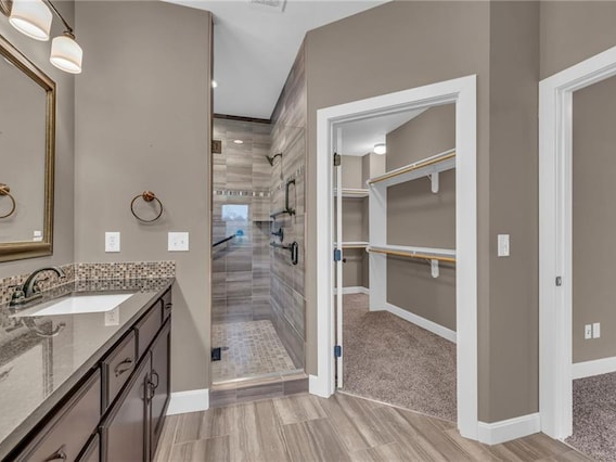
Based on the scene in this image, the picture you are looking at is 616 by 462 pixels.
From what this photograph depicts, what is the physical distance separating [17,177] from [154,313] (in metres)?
0.92

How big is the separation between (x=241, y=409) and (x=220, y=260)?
4.07ft

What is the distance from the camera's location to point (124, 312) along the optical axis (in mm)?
1150

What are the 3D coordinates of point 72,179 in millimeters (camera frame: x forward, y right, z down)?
(1819, -1506, -329)

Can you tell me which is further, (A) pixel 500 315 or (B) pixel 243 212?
(B) pixel 243 212

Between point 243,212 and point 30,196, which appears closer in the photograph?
point 30,196

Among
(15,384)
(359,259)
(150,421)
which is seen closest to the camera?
(15,384)

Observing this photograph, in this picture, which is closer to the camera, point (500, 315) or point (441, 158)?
point (500, 315)

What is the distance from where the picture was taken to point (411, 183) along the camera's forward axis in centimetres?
392

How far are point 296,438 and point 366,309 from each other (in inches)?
116

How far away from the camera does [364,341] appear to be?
10.8 ft

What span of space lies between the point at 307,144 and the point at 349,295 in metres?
3.73

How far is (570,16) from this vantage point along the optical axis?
5.64 feet

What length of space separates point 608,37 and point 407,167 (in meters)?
1.95

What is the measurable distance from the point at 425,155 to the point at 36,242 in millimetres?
3699

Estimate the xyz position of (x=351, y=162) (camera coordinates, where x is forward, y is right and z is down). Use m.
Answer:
(5.63, 0.82, -1.31)

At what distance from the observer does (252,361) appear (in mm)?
2552

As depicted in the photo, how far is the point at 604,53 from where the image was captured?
5.17 feet

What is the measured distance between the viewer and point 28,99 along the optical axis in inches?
56.8

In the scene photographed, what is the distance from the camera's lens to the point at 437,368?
268 cm

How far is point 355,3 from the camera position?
2112mm

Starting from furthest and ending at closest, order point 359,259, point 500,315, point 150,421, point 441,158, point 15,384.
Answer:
point 359,259
point 441,158
point 500,315
point 150,421
point 15,384

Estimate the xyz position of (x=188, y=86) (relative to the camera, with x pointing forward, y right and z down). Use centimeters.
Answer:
(207, -86, -103)
